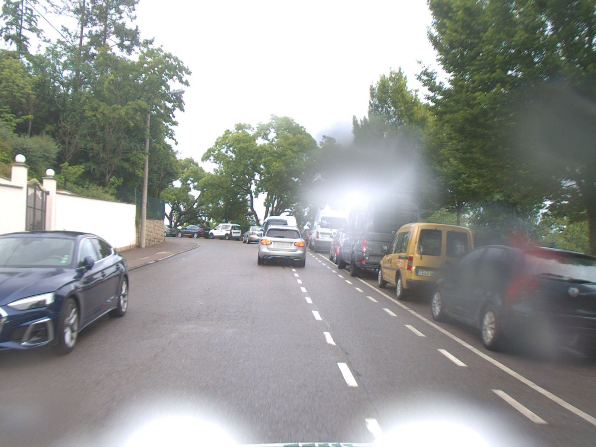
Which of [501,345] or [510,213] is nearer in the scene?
[501,345]

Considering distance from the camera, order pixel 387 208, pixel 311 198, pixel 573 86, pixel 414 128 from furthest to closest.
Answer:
pixel 311 198
pixel 414 128
pixel 387 208
pixel 573 86

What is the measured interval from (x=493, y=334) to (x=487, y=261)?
4.61 feet

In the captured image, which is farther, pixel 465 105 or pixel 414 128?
pixel 414 128

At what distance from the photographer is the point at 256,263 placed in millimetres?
22882

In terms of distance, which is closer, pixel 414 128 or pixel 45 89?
pixel 414 128

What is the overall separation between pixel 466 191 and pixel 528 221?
843cm

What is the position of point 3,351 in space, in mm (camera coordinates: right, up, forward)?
(-3152, -1301, 6446)

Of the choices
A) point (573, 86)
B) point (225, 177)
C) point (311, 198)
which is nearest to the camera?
point (573, 86)

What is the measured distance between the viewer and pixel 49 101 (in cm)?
3280

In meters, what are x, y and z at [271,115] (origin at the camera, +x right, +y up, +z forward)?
(-3.01, 11.86, 69.18)

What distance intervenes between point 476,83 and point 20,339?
26.9ft

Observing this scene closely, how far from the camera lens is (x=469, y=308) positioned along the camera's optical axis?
953cm

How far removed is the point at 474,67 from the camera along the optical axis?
10148mm

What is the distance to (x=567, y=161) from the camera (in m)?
10.5

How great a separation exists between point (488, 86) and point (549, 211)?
340 centimetres

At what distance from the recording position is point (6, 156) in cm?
2509

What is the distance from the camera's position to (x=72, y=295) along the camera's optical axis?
24.1 ft

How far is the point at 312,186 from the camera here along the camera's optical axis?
70749 millimetres

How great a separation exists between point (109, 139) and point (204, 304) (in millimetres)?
21906

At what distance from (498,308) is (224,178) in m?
61.1

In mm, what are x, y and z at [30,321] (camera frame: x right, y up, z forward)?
(-2886, -1010, 6509)

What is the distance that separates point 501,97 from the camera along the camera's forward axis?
31.1 feet
